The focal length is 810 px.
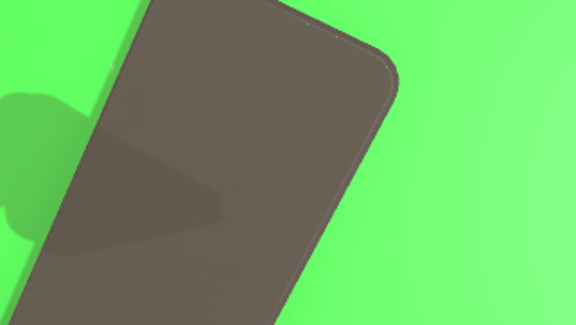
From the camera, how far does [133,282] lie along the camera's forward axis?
0.769ft

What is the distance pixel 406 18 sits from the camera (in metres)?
0.222

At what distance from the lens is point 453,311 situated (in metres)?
0.231

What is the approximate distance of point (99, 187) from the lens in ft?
0.761

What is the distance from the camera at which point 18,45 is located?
0.781ft

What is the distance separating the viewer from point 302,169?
0.223m

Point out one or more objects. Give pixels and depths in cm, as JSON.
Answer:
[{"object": "phone", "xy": [189, 223], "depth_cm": 23.0}]

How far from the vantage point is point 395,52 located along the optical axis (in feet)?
0.735
